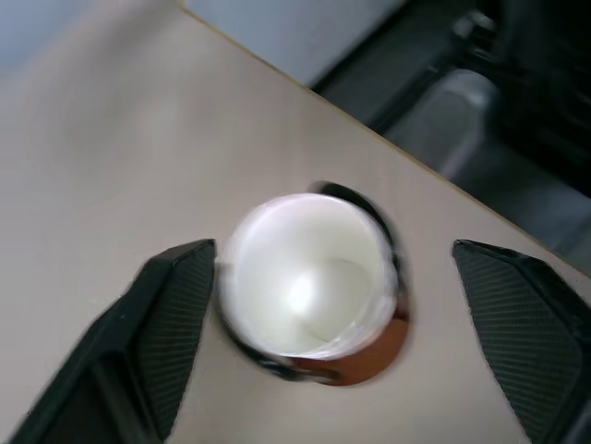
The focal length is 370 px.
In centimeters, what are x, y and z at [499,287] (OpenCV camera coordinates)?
(4.6, 1.4, 8.2)

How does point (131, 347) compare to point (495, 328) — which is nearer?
point (131, 347)

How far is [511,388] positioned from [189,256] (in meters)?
0.076

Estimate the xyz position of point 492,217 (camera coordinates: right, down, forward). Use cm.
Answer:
(14.1, -0.4, 25.9)

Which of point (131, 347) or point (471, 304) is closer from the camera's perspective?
point (131, 347)

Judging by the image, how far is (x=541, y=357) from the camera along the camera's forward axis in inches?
2.68

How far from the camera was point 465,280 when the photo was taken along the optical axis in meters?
0.099

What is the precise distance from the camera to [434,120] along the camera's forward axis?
0.494 meters

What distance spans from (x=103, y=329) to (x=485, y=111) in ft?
1.640

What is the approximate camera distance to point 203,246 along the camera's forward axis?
0.091 metres

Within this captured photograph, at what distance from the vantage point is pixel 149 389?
6.4 centimetres

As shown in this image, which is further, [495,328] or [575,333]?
[495,328]

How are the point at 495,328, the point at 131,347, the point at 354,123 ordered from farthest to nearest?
1. the point at 354,123
2. the point at 495,328
3. the point at 131,347

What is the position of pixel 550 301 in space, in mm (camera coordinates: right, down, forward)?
(48, 15, 67)

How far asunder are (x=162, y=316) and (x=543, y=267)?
7.8 cm

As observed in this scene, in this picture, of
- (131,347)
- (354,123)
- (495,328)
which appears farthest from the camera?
(354,123)

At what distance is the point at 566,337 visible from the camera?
0.203 ft

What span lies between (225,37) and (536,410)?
433 millimetres

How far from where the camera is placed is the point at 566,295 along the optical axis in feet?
0.225

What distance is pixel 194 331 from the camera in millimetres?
86

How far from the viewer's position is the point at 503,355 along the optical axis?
80 millimetres

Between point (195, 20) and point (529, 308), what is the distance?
0.467 meters

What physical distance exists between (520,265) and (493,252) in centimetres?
1.0
